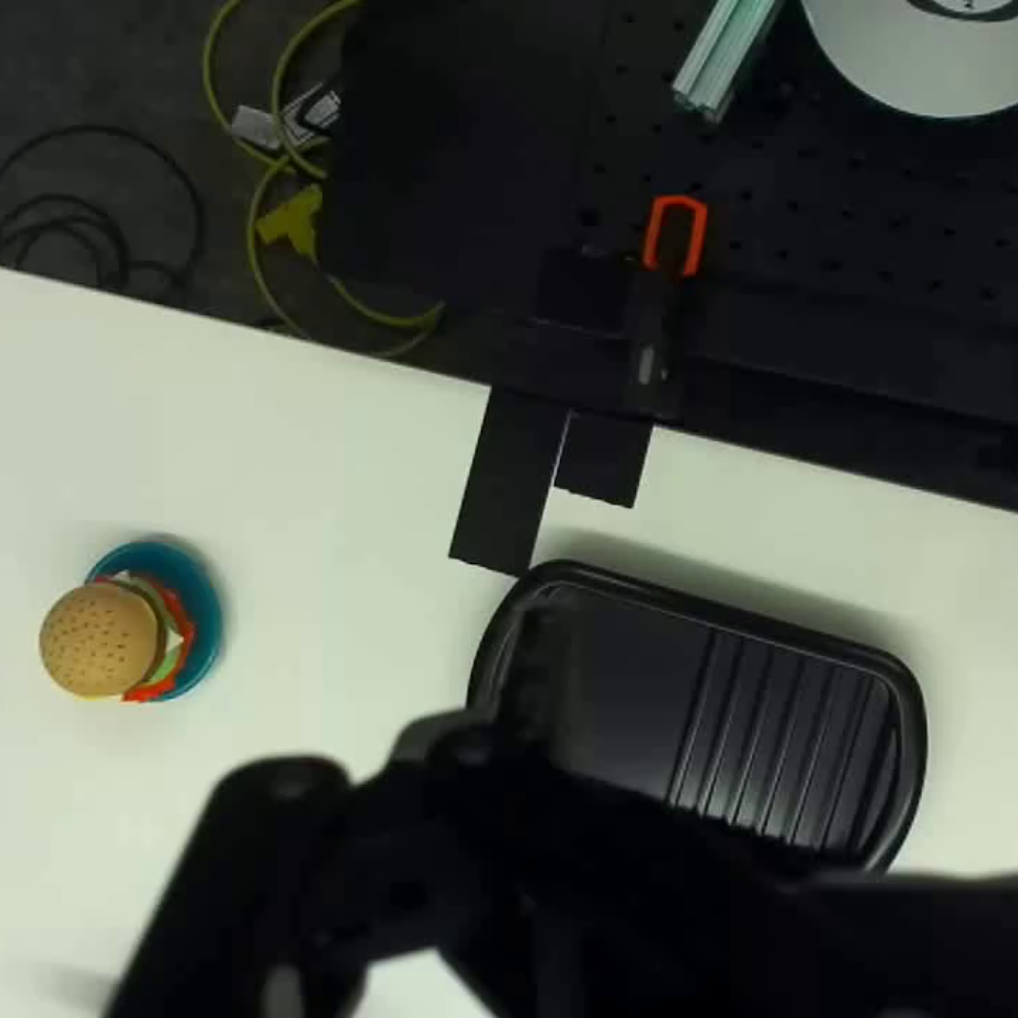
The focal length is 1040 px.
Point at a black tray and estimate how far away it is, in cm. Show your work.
Location: (786, 735)
Edge pixels: (487, 625), (922, 779)
Apparent size = √((922 − 487)² + (779 − 625)²) = 461 px
Actual size ≈ 26.0 cm
Depth = focal length × actual size ÷ apparent size = 1040 × 26.0 ÷ 461 = 58.7 cm
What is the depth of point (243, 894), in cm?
9.3
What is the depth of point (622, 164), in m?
0.566
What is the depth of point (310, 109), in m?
1.609
